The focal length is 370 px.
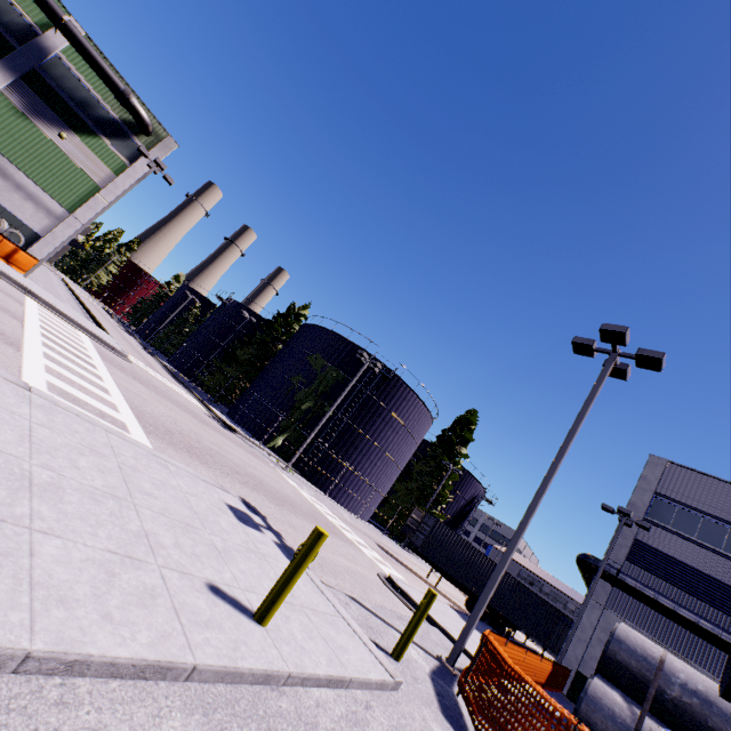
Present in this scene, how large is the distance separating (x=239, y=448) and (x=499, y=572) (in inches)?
586

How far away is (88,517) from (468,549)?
2571 centimetres

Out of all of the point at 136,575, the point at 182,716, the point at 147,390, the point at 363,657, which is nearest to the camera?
the point at 182,716

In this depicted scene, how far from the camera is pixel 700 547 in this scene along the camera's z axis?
810 inches

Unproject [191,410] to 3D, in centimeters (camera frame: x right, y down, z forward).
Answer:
(-970, 251, 2036)

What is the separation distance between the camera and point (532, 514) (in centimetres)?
975

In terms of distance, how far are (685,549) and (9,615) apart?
95.2 feet

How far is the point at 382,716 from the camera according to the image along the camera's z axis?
14.9ft

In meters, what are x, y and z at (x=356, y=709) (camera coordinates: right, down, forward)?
(-0.10, 4.05, 4.30)

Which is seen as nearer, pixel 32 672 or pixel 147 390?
pixel 32 672

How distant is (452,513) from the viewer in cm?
4684

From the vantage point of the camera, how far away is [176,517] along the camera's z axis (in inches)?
207

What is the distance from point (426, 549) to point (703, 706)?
1566cm

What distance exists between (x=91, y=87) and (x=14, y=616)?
121ft

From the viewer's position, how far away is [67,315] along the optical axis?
18.0 meters

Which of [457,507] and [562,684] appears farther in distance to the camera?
[457,507]

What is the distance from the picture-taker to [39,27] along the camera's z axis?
2403cm

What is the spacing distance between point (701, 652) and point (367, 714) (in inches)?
948

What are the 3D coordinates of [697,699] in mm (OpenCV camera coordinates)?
(8950, 9012, 9859)

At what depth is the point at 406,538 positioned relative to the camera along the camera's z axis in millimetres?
39688

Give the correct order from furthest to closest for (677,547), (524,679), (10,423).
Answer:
(677,547) → (524,679) → (10,423)

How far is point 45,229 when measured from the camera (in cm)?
2661
